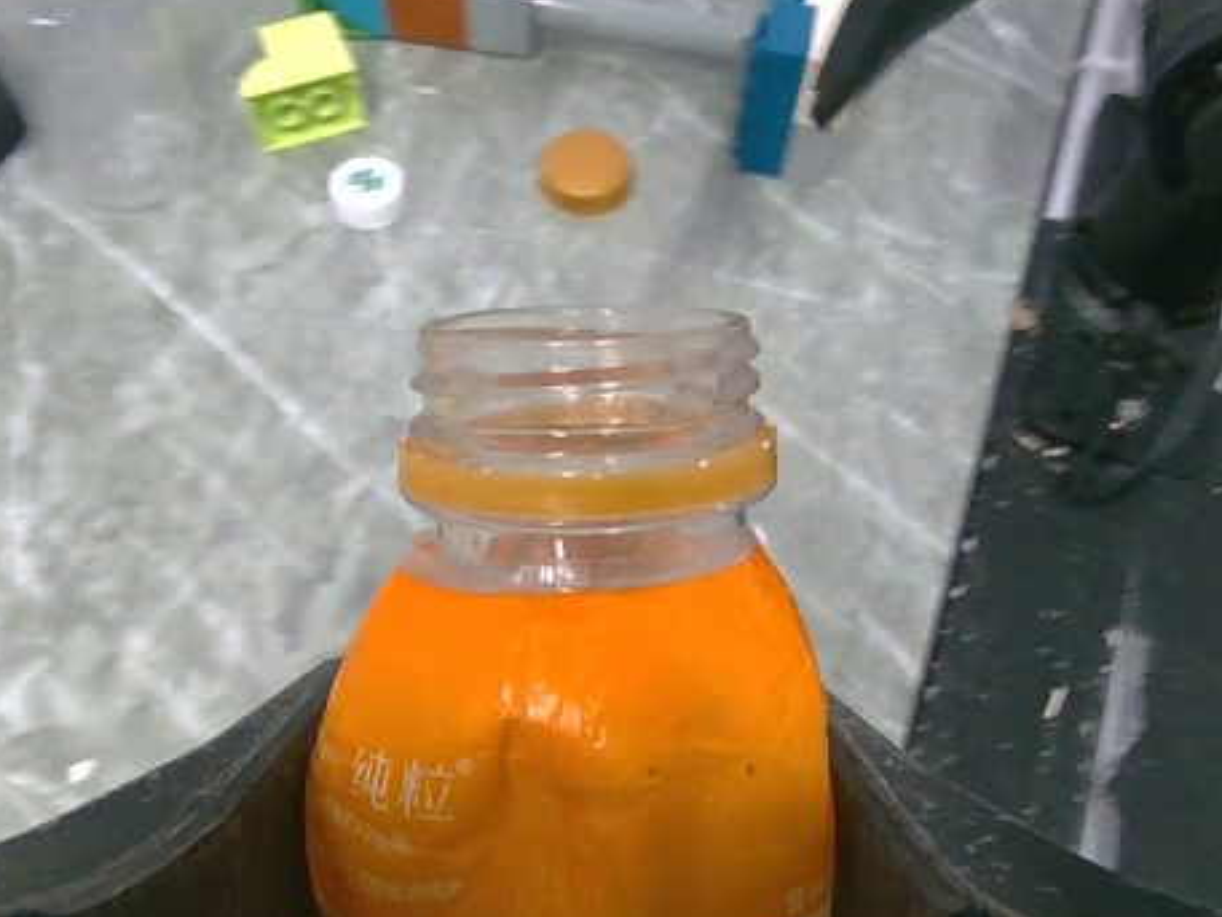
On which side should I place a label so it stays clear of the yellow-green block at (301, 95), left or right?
right

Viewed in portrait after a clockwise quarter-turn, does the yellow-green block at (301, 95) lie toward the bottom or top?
top

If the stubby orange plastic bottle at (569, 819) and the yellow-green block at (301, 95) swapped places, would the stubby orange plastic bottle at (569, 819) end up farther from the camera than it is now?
yes

